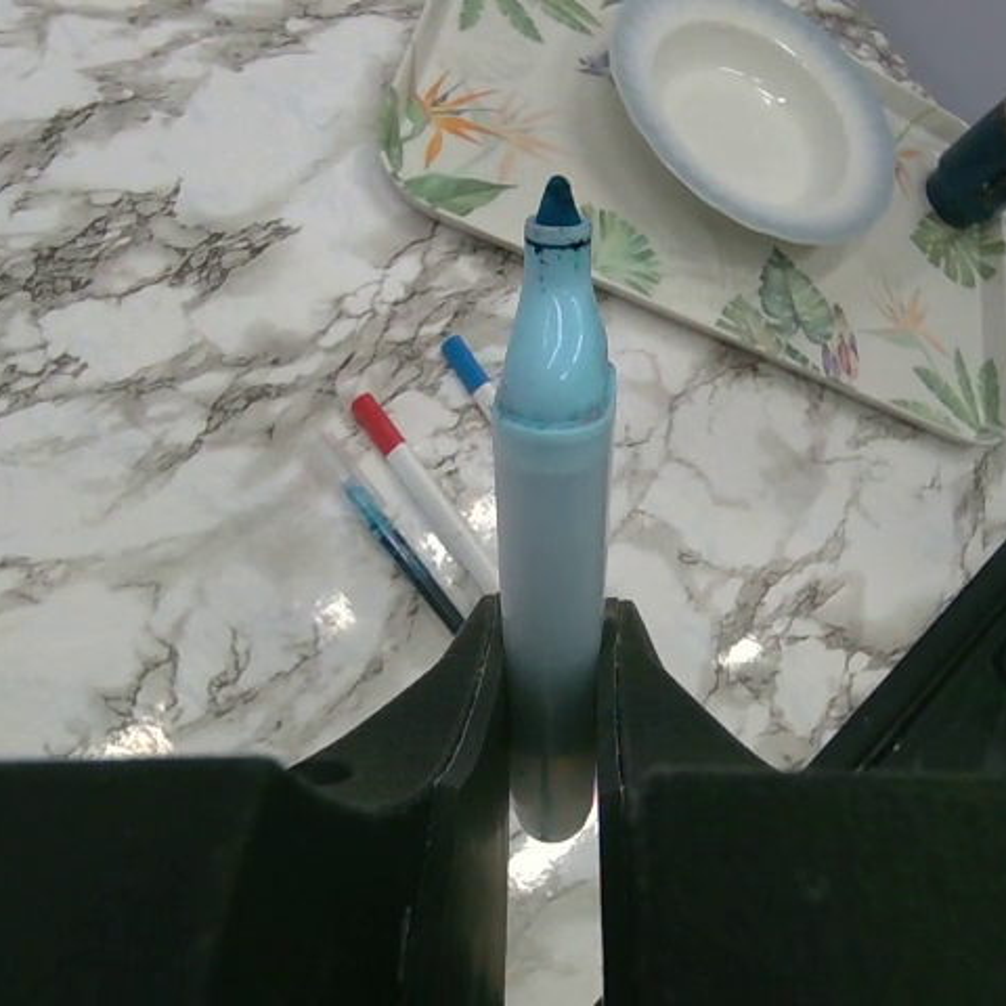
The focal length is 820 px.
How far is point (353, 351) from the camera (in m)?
0.402
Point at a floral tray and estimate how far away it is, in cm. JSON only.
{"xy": [845, 315], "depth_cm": 54.4}
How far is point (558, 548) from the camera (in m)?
0.101
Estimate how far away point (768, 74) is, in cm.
56.1
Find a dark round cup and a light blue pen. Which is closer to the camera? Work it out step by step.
Dark round cup: at (996, 156), depth: about 57.1 cm
Light blue pen: at (556, 420), depth: about 9.1 cm
Depths: 9.1 < 57.1
Answer: light blue pen
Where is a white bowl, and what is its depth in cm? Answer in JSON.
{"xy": [749, 105], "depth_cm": 55.4}
